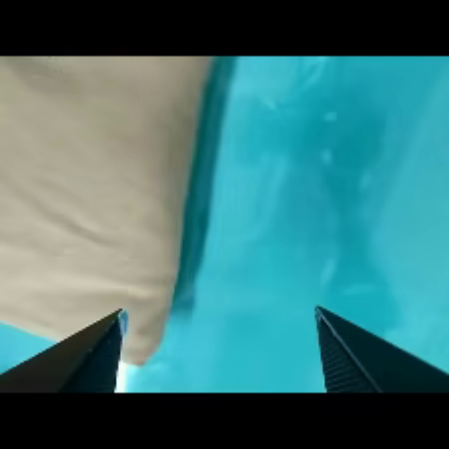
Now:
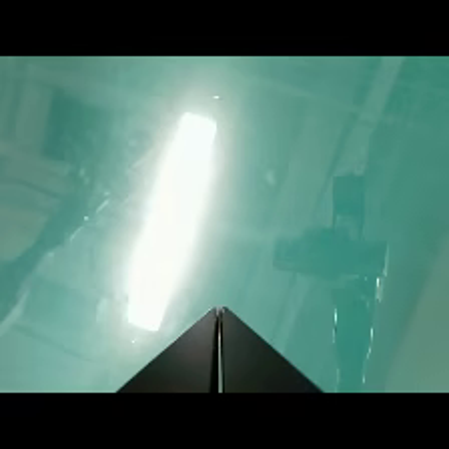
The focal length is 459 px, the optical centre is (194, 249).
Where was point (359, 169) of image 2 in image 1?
out of view
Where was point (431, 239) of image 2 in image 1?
out of view
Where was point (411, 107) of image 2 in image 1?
out of view
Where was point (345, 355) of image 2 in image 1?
out of view
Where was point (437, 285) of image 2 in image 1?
out of view
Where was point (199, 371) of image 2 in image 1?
on the gripper
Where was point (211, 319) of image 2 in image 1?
on the gripper
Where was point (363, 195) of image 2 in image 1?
out of view
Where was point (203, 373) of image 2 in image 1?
on the gripper
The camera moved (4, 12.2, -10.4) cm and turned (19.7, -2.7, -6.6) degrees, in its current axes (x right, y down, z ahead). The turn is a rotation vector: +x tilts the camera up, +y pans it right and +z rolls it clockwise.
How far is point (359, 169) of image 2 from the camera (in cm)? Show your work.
Match in image 1: out of view, so can't triangulate
Depth ~ 30.8 cm
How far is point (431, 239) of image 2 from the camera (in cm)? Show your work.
Match in image 1: out of view, so can't triangulate
Depth ~ 30.1 cm
